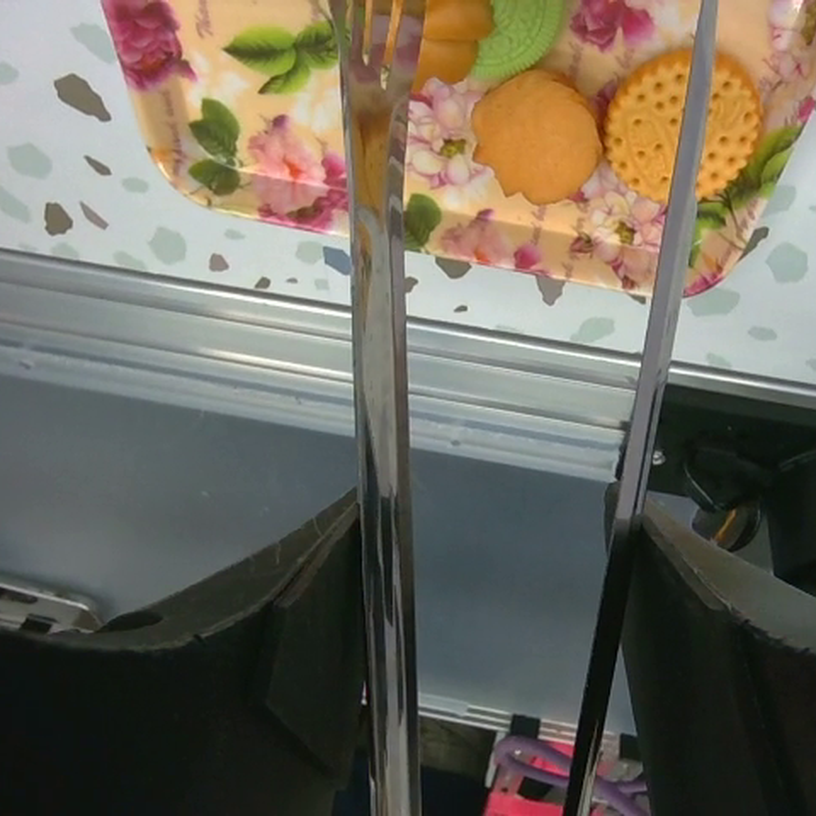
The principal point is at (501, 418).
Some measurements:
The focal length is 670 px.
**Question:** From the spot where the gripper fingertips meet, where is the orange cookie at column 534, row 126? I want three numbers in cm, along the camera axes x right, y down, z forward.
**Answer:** (1.2, -10.8, 5.6)

